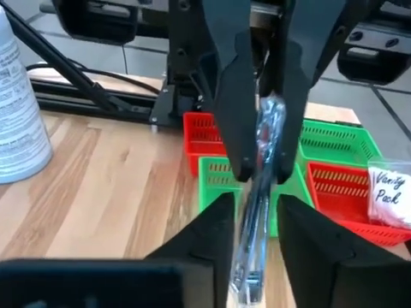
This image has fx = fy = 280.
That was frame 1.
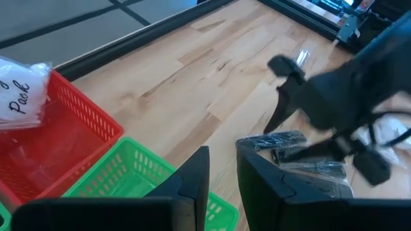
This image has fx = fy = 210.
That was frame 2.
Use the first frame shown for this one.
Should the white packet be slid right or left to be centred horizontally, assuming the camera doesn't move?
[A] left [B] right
A

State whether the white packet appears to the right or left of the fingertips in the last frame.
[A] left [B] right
A

